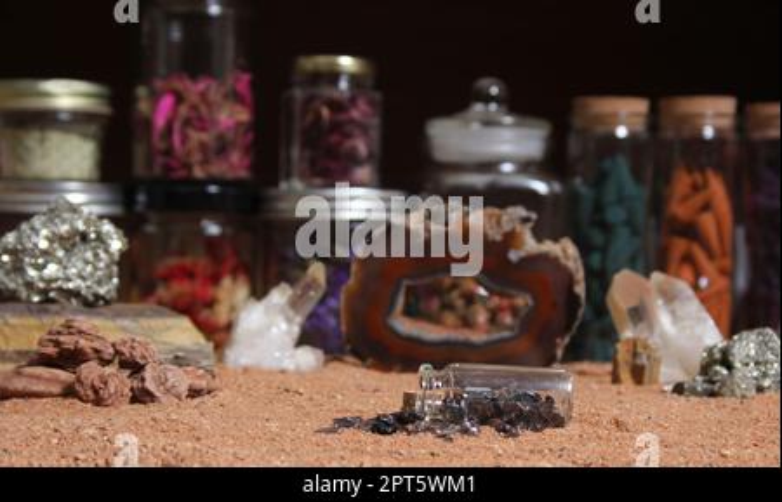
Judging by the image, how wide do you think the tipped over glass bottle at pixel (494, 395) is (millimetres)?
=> 19 mm.
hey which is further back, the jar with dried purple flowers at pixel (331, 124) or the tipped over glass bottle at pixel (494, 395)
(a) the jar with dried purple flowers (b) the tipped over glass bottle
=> (a) the jar with dried purple flowers
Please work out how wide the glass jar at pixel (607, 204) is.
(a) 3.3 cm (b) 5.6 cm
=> (a) 3.3 cm
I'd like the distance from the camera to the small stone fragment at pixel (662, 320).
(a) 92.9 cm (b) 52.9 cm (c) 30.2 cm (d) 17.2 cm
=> (a) 92.9 cm
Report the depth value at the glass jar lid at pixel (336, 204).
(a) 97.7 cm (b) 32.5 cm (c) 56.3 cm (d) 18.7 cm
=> (a) 97.7 cm
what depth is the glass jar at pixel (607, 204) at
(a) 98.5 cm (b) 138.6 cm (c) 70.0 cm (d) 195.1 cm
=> (a) 98.5 cm
